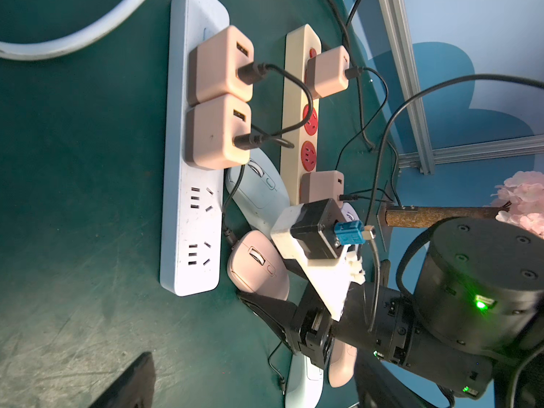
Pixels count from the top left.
How far must the arm move sideways so the gripper is aligned with the beige power strip near (304, 47)? Measure in inches. Number only. Use signs: + is right.
2.4
Does the white power strip near (192, 189) appear on the right-hand side relative to the gripper? Return a boolean.
false
How far should the end effector advance along its axis to be level with the beige power strip near (304, 47)? Measure in inches. Number only.
11.6
Determine if the small blue connector block near (347, 230) is positioned left of the end effector. Return a boolean.
false
How far does the TCP still need to travel forward to reach the level of the white power strip near (192, 189)? Measure in inches. Number only.
4.6
How far into the scene is the small blue connector block near (347, 230), counting from the camera? Measure in inches. Number only.
6.4
